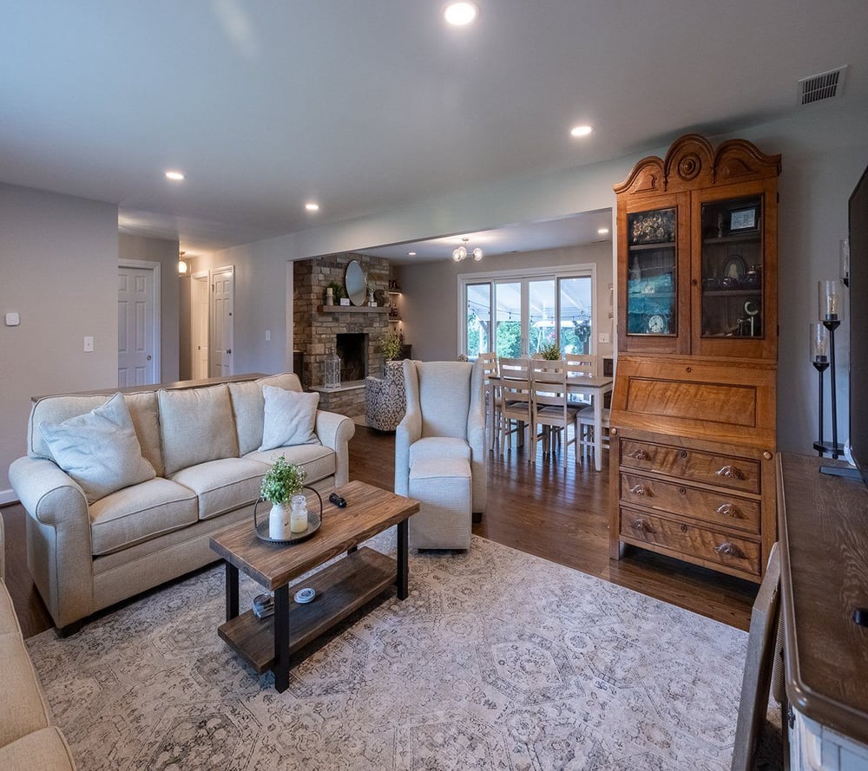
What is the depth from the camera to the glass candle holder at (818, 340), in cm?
226.8
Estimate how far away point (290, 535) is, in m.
1.938
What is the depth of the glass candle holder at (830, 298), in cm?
214.8
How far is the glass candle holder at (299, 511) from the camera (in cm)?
192.6
